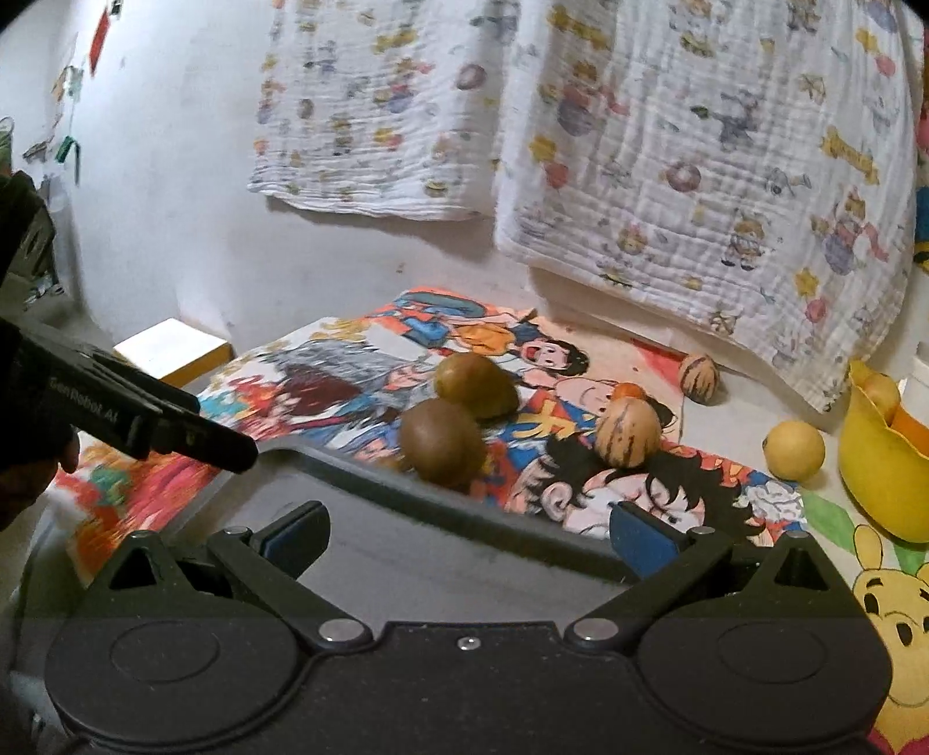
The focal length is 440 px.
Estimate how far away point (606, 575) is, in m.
0.225
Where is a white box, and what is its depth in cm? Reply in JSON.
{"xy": [172, 352], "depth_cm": 90.4}
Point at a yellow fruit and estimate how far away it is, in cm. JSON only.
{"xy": [794, 450], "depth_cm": 29.9}
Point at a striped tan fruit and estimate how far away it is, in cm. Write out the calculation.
Location: (627, 433)
Endpoints: (628, 397), (628, 467)
Size in the image = 467 - 397 = 70 px
Real size ≈ 5.2 cm
Depth = focal length · real size / size in the image = 440 · 5.2 / 70 = 32.7 cm
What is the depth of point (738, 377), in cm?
43.8
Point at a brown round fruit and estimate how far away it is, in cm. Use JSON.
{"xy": [445, 439], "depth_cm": 27.5}
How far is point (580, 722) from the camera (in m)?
0.038
